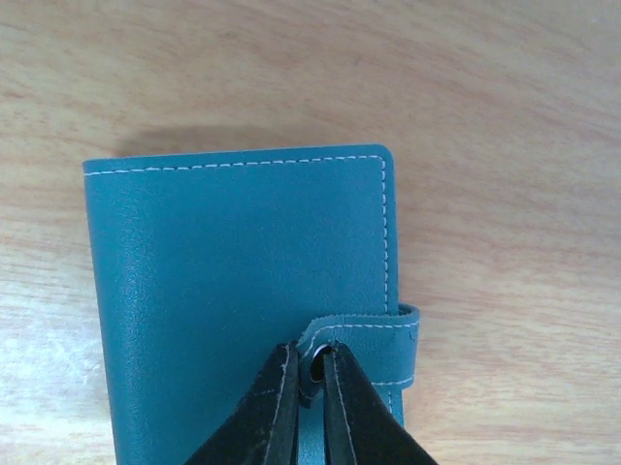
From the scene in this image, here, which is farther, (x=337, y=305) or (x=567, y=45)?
(x=567, y=45)

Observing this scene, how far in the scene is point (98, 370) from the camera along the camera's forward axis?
0.330ft

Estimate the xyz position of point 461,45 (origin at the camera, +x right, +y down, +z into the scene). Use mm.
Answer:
(46, -55, 113)

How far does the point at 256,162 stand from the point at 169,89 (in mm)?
31

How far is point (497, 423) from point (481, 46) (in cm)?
12.8

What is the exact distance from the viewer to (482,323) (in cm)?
12.8

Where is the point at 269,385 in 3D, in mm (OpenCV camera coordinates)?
(-7, 29, 71)

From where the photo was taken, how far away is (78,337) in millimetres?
98

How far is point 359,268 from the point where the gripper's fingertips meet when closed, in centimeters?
2.7

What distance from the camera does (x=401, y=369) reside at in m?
0.097

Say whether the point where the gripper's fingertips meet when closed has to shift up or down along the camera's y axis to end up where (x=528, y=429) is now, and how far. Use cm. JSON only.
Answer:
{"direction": "down", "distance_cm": 4.0}

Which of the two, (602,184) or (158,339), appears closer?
(158,339)

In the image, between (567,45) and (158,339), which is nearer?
(158,339)

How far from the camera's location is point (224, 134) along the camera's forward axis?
10.0 centimetres

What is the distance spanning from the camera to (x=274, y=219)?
3.60 inches

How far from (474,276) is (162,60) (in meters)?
0.112

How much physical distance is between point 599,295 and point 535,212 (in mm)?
45

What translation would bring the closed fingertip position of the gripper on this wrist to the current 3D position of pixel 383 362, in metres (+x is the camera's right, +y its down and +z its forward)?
(0.018, 0.000, 0.000)

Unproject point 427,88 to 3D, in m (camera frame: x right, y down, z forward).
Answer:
(0.035, -0.042, 0.112)

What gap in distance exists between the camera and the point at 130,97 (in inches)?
3.69

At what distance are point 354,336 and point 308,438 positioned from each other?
2.9cm

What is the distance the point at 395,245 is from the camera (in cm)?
9.8

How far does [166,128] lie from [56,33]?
3.2 cm

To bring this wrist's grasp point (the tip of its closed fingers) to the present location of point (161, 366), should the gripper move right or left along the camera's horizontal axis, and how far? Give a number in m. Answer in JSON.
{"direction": "left", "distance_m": 0.035}

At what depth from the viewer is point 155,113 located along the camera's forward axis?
0.096 meters
